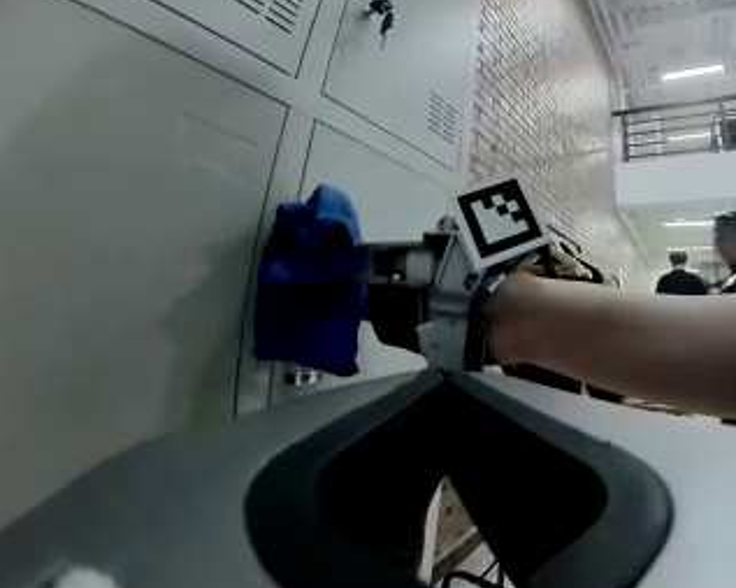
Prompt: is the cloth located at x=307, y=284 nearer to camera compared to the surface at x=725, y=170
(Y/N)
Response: Y

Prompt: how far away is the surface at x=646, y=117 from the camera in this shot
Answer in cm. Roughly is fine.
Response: 346 cm

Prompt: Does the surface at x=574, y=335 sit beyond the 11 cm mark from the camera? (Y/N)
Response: Y

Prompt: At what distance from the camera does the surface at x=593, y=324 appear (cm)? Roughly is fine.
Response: 24 cm

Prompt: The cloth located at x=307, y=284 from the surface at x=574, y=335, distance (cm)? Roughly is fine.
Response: 22 cm

